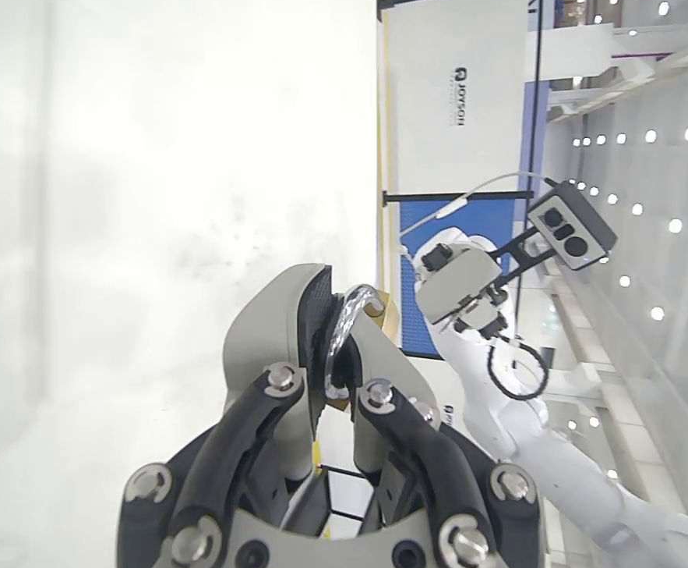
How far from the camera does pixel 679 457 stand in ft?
13.484

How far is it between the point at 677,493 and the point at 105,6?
6.108 metres

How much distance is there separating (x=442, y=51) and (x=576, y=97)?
11.320ft

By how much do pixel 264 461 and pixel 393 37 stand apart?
3.242 m

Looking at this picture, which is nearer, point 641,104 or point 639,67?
point 639,67

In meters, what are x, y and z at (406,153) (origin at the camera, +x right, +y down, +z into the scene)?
(0.494, -1.033, 3.003)

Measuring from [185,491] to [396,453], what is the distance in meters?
0.044

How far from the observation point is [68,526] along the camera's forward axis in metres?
0.194

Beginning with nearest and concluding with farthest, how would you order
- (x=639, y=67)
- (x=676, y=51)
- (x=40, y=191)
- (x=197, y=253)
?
(x=40, y=191) < (x=197, y=253) < (x=676, y=51) < (x=639, y=67)

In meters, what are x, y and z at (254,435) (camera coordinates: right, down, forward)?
(-0.020, 0.033, 0.080)

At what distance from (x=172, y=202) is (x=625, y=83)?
6065 mm

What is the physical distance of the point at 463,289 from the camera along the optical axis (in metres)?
0.250

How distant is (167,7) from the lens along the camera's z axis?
0.226m

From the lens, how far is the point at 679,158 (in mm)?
4481

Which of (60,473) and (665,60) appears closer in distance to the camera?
(60,473)

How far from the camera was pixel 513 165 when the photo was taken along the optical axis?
9.111ft

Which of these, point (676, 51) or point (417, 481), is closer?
point (417, 481)

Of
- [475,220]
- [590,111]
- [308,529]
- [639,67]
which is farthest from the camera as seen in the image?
[590,111]

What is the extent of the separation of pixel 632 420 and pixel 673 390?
2.099 ft

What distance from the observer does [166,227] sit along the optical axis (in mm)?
244

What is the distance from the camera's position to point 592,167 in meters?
5.622

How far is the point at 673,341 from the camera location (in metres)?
4.524

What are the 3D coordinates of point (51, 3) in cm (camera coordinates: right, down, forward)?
(-13.5, -13.0, 16.4)
